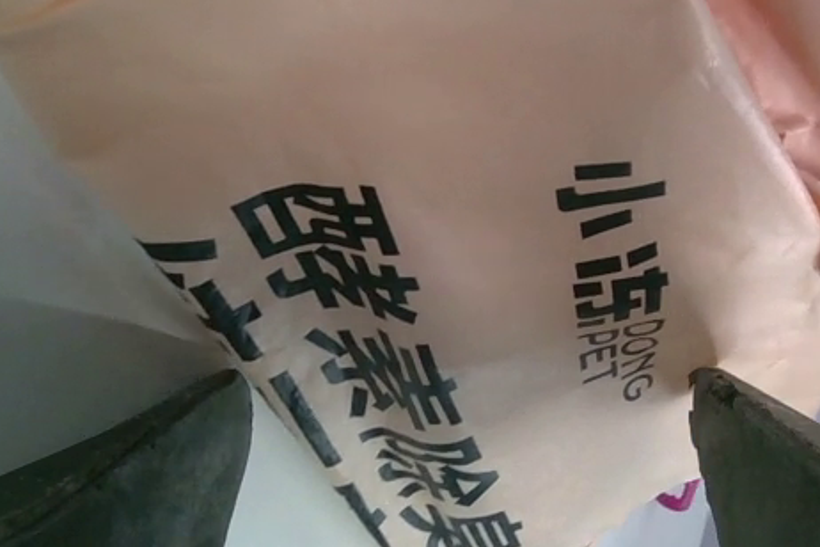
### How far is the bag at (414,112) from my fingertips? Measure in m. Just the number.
0.067

